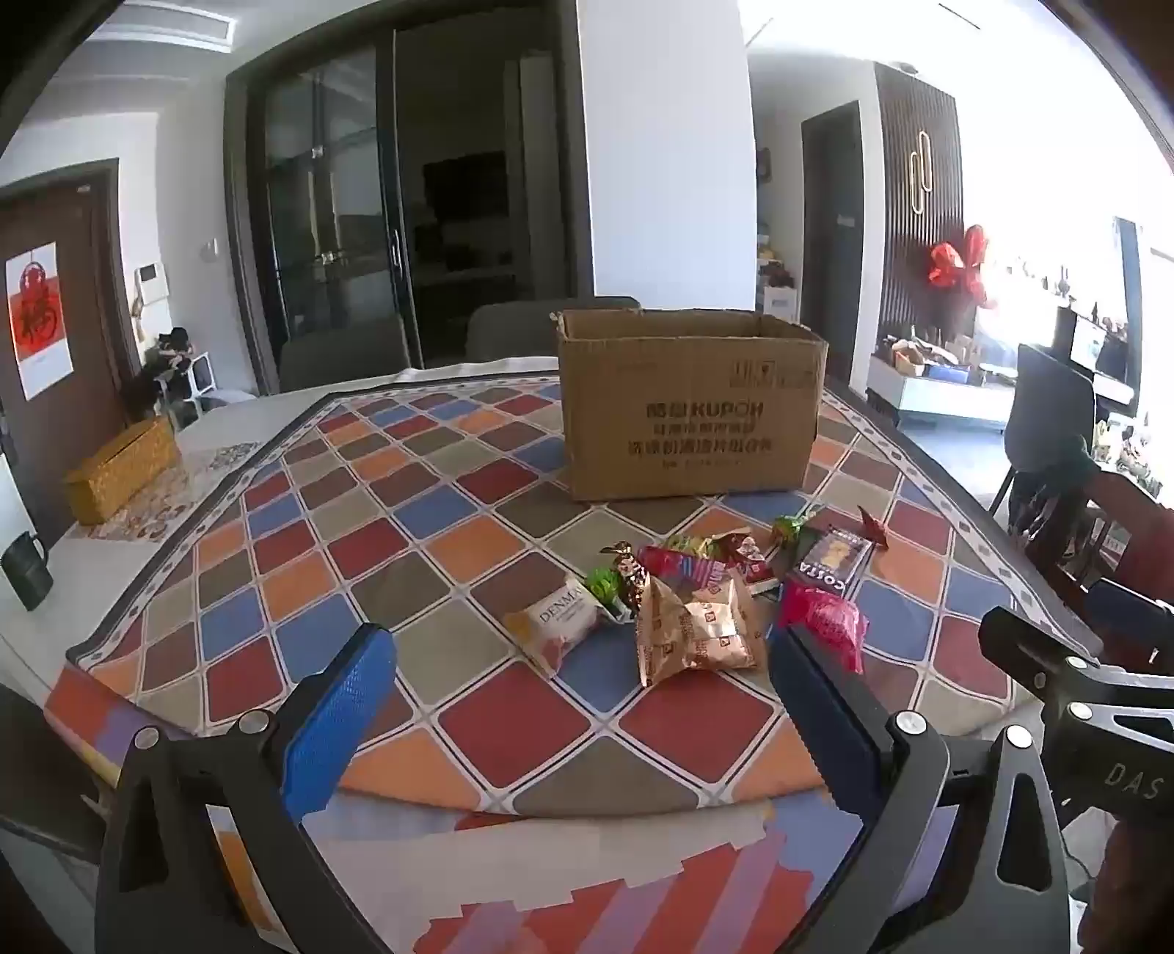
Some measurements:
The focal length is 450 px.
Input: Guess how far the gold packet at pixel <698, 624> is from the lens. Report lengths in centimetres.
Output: 24.0 centimetres
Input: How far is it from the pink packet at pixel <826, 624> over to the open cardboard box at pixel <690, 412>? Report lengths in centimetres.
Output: 20.0 centimetres
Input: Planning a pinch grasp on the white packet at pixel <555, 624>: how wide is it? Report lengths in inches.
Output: 1.4 inches
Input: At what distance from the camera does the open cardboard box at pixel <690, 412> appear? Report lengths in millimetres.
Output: 358 millimetres
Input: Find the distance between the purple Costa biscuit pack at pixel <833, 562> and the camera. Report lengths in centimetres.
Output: 29.4 centimetres
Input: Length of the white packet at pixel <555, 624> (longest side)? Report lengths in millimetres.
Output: 56 millimetres
